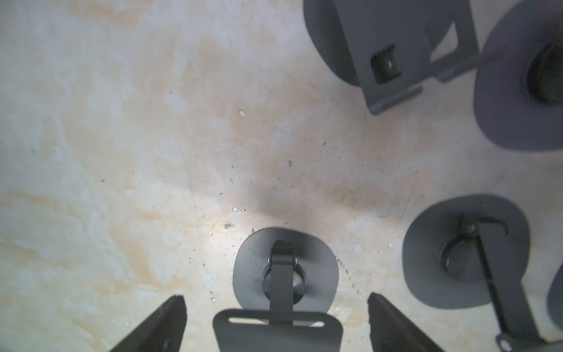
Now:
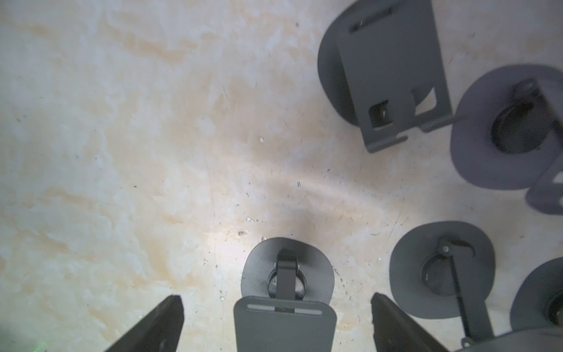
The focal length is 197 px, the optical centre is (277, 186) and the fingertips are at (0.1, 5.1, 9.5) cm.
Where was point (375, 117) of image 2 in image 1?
[379, 71]
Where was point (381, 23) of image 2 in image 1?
out of view
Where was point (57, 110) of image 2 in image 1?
[2, 98]
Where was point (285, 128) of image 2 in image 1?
[269, 96]
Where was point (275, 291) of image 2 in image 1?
[271, 290]
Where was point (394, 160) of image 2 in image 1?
[403, 125]
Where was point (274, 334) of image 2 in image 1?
[265, 348]
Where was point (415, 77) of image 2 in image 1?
[430, 8]
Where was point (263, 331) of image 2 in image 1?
[253, 347]
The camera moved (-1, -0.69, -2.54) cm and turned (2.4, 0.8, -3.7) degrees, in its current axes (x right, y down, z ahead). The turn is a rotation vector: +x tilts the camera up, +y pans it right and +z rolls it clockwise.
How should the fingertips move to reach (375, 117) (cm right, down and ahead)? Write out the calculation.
Same point in image 1: (379, 71)
Lens distortion: small
Without the rotation = (379, 71) rotated by (-2.4, -0.8, 3.7) degrees = (380, 89)
Shift in y = 89 - 117 = -28 px
Pixels from centre = 89 - 186 = -97 px
Depth = (focal length · move down - pixels from centre · move ahead) / shift = (197 · (-0.69) - (-97) · (-2.54)) / (-28) = (-135.93 - 246.38) / (-28) = -382.31 / (-28) = 13.7 cm
Right of the camera ≈ 6.8 cm
Down from the camera ≈ -4.5 cm
From the fingertips = (right, down, depth) - fingertips = (6.8, -4.5, 13.7) - (0.1, 5.1, 9.5) = (6.7, -9.6, 4.2) cm
Would closing now pinch that exact spot? no
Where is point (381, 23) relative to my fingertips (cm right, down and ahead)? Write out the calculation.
Same point in image 1: out of view, so can't triangulate
Estimated depth ≈ 12.6 cm
Right of the camera ≈ 6.6 cm
Down from the camera ≈ -9.7 cm
From the fingertips = (right, down, depth) - fingertips = (6.6, -9.7, 12.6) - (0.1, 5.1, 9.5) = (6.5, -14.8, 3.1) cm
Would closing now pinch that exact spot? no
